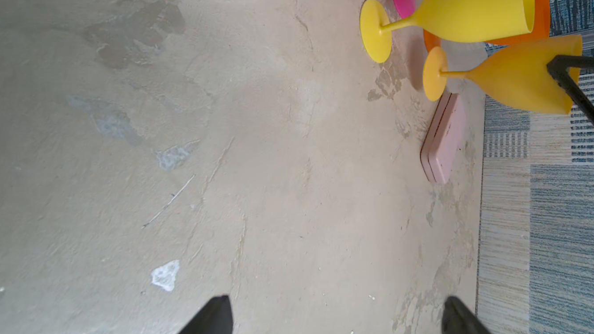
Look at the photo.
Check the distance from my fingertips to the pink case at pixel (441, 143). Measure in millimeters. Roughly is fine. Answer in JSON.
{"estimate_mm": 417}
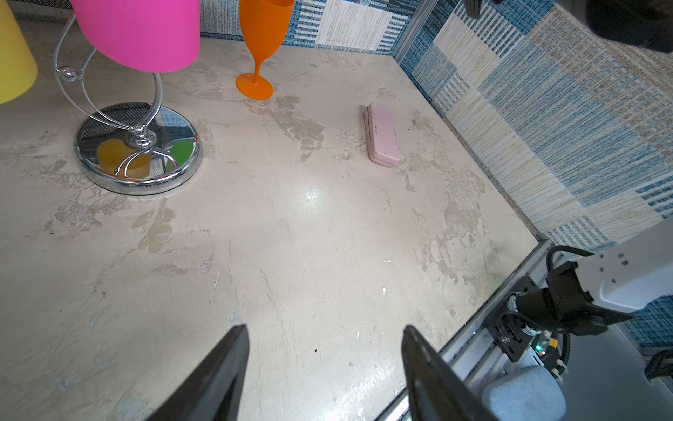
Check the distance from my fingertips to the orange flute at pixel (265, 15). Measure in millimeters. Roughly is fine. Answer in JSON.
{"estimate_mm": 416}
